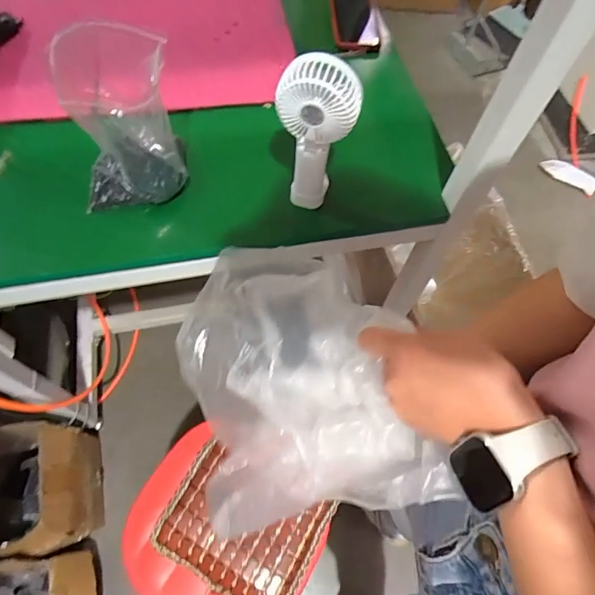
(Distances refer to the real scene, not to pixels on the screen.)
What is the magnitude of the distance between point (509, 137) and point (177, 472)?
2.293 feet

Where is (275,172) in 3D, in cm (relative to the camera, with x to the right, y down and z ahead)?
(-3.1, -17.9, 61.6)

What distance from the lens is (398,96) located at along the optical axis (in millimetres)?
778

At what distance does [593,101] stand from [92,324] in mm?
1874

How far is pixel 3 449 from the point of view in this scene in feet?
3.196

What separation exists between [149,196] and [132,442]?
3.011 feet

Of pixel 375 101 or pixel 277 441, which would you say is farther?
pixel 375 101

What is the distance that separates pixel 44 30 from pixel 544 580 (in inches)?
37.19

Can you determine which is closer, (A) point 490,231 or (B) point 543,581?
(B) point 543,581

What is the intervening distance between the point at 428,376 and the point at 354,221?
1.171 ft

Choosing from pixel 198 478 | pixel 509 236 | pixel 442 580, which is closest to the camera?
pixel 442 580

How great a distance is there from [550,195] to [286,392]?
1900 mm

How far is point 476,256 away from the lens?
3.880ft

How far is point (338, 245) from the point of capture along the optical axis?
1.959 ft

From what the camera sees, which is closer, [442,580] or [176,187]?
[442,580]

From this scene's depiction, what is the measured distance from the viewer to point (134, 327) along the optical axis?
1266 mm

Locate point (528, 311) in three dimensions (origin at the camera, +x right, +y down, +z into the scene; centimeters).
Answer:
(18.1, 1.1, 33.8)

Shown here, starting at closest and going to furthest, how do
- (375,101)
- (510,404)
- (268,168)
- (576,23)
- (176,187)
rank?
(510,404)
(576,23)
(176,187)
(268,168)
(375,101)

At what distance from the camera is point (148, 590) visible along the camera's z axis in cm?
65.2

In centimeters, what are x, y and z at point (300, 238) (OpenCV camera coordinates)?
(0.4, -7.9, 57.9)

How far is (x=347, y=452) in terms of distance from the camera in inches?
12.13

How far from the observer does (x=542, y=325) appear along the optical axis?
332 mm

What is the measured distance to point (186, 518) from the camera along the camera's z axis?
65.8 cm
